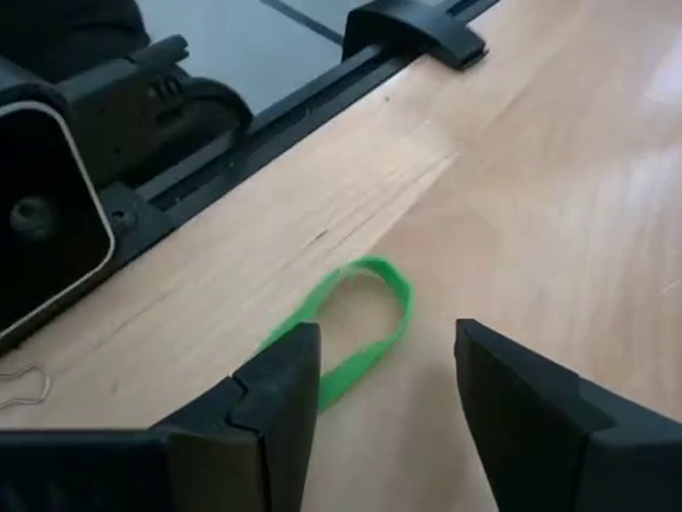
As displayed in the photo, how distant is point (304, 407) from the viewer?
0.085 meters

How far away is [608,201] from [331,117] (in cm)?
10.0

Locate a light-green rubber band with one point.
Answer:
(347, 334)

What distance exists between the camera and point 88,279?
10.4 centimetres

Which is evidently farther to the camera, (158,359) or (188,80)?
(188,80)

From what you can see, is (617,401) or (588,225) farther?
(588,225)

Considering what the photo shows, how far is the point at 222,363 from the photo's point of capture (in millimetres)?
103

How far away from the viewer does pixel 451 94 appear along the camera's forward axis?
0.592 ft

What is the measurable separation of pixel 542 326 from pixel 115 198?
0.114 metres

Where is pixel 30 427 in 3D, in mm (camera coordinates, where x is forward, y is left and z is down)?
(89, 61, 34)

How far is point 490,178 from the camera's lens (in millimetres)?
154

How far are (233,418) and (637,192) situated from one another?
162mm

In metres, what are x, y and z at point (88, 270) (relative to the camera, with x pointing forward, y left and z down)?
(0.102, 0.057, 0.003)

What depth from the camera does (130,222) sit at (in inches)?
4.50

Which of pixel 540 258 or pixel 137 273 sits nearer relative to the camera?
pixel 137 273

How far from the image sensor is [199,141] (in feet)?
0.442

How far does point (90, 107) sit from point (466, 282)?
0.325 ft

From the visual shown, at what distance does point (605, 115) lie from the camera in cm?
18.8
